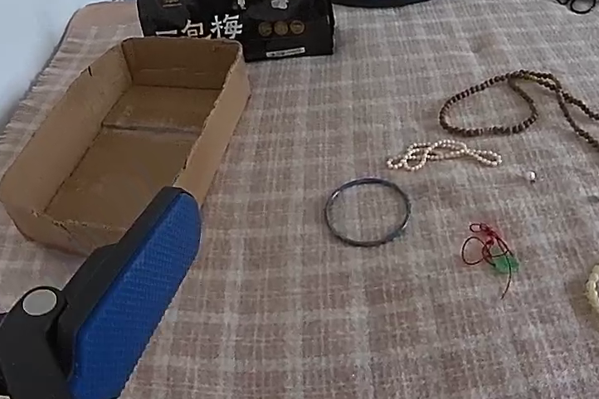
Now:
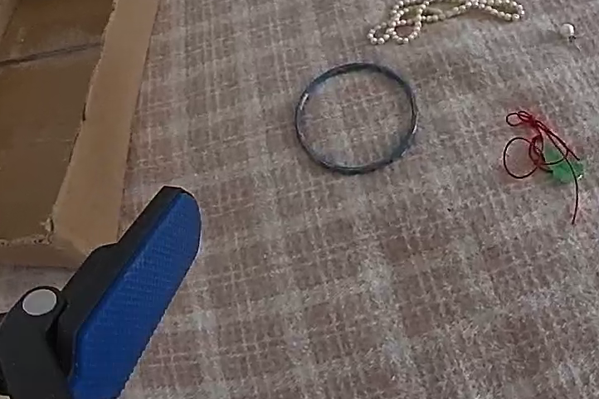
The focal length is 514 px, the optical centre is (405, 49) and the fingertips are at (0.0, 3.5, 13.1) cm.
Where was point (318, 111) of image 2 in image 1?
[342, 204]
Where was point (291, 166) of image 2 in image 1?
[316, 234]
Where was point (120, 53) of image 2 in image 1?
[210, 141]
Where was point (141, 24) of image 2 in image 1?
[227, 126]
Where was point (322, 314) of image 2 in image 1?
[315, 327]
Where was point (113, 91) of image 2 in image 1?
[200, 165]
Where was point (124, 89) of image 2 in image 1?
[208, 165]
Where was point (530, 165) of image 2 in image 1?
[480, 258]
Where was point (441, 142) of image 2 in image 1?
[422, 235]
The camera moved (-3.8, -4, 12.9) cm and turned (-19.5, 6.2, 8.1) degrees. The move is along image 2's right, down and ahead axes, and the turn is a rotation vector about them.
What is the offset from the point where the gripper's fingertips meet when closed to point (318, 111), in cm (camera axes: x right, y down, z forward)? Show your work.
In image 1: (342, 204)
Lens distortion: too large to triangulate
Depth by eye ≈ 28.8 cm
Right of the camera = (x - centre x) * depth / focal length = (318 - 405) * 28.8 / 514 = -4.9 cm
Down from the camera = (y - centre y) * depth / focal length = (111 - 49) * 28.8 / 514 = 3.5 cm
From the fingertips = (right, down, depth) - fingertips = (-4.9, 3.5, 28.8) - (0.0, 3.5, 13.1) = (-4.9, 0.0, 15.7) cm
Between the fingers? no
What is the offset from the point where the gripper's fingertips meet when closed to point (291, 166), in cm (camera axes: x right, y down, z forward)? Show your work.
In image 1: (316, 234)
Lens distortion: too large to triangulate
Depth by eye ≈ 26.8 cm
Right of the camera ≈ -6.2 cm
Down from the camera ≈ 6.3 cm
From the fingertips = (right, down, depth) - fingertips = (-6.2, 6.3, 26.8) - (0.0, 3.5, 13.1) = (-6.2, 2.8, 13.7) cm
Between the fingers? no
